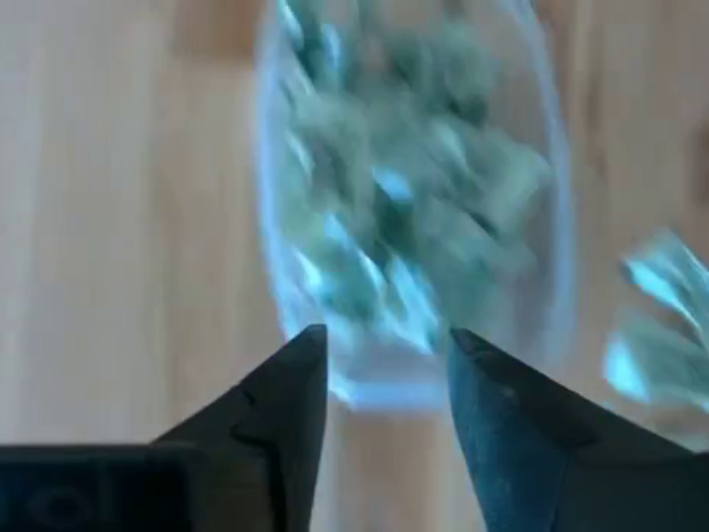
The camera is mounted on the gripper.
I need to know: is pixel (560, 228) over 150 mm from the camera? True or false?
True.

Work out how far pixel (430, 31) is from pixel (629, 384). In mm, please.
Around 167 mm.

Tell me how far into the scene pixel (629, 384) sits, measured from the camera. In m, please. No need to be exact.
Around 0.20 m.

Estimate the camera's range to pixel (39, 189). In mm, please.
Around 196 mm.

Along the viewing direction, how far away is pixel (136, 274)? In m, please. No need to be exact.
Around 0.20 m.

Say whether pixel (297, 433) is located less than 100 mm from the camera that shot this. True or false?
True.

